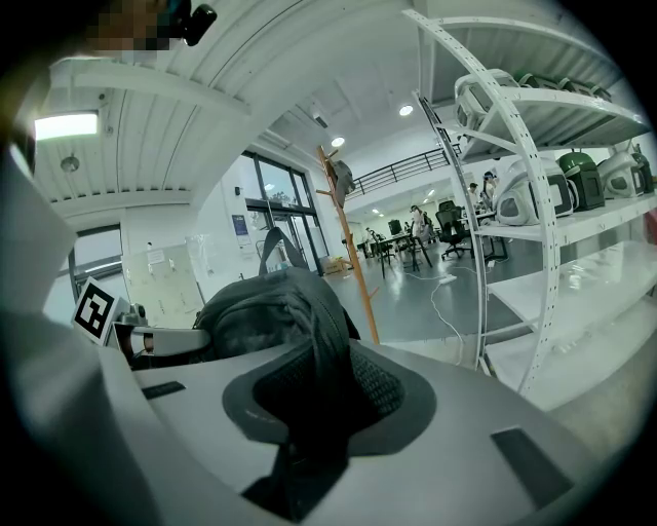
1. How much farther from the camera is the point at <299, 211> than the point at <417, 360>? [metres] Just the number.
5.14
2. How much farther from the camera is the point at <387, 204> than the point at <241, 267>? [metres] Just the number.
3.09
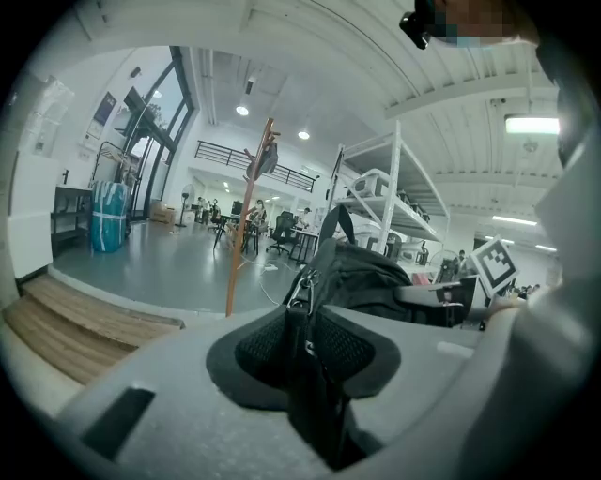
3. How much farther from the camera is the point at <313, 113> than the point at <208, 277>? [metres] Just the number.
2.36
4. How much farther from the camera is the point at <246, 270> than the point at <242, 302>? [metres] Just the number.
0.82
